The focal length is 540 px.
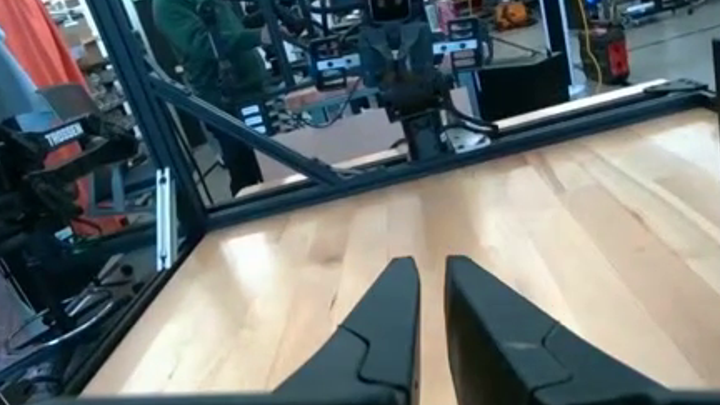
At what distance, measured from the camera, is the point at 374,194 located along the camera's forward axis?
757 mm

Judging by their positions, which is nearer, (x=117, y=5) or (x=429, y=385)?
(x=429, y=385)

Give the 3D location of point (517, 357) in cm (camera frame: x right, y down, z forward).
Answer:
(2.0, 2.0, 6.9)

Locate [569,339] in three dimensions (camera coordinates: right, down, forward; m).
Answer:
(0.028, 0.018, 0.072)

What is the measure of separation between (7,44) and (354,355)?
11.271ft

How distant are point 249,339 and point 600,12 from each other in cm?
535.7

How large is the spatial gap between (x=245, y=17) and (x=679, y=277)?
2264 millimetres

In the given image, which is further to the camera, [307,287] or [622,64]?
[622,64]

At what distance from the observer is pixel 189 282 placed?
65.5 cm

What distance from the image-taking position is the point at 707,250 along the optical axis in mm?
409

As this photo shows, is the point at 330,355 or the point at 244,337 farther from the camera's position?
the point at 244,337

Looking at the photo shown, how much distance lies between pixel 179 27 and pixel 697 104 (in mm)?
2162

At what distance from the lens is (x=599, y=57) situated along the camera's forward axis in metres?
4.324

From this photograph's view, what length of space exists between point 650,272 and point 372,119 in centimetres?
164.5

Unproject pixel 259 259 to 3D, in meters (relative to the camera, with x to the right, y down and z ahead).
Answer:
(-0.120, 0.068, 0.659)

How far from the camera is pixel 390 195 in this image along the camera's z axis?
72.9 centimetres

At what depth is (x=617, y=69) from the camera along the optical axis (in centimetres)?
419.1

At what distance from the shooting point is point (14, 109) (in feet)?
9.094

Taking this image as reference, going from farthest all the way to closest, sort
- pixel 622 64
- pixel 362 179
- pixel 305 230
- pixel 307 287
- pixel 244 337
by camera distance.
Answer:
pixel 622 64
pixel 362 179
pixel 305 230
pixel 307 287
pixel 244 337

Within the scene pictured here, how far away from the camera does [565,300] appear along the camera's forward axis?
0.404 meters

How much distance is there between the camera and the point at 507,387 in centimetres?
7.1

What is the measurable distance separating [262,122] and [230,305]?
1.748m

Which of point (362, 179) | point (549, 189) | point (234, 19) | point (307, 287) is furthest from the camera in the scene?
point (234, 19)
